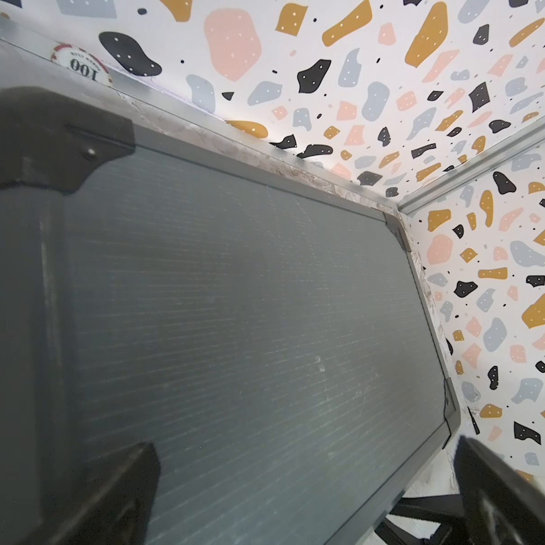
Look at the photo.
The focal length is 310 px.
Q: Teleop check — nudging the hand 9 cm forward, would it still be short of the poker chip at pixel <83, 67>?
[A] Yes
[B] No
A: A
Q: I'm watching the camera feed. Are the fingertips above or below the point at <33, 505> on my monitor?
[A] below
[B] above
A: B
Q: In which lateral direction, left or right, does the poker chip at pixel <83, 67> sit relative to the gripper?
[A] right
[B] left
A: B
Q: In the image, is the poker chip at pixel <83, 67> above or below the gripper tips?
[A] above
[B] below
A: A
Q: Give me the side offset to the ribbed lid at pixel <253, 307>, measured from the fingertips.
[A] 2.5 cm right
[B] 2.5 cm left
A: B
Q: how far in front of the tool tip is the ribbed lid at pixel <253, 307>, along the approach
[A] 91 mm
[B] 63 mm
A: B
